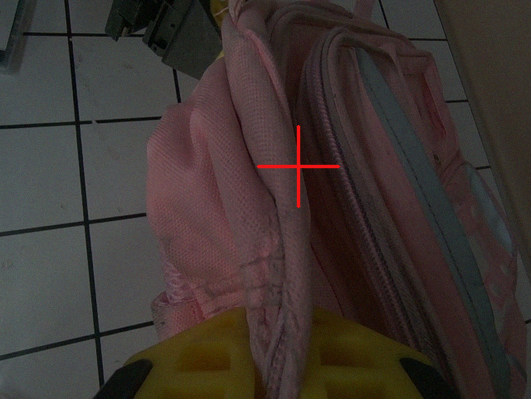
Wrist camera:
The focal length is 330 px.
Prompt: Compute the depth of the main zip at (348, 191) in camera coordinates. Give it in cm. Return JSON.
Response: {"value_cm": 11.1}

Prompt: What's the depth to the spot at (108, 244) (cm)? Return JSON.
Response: {"value_cm": 29.9}

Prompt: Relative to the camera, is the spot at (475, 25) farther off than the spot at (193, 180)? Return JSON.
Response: {"value": true}

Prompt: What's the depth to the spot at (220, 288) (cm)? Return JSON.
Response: {"value_cm": 9.1}

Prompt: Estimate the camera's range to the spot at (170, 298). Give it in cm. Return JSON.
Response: {"value_cm": 10.1}

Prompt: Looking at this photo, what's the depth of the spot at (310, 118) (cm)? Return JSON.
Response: {"value_cm": 11.7}

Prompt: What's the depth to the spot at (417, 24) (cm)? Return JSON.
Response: {"value_cm": 47.2}

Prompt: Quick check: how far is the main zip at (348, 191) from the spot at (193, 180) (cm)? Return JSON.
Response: {"value_cm": 5.4}

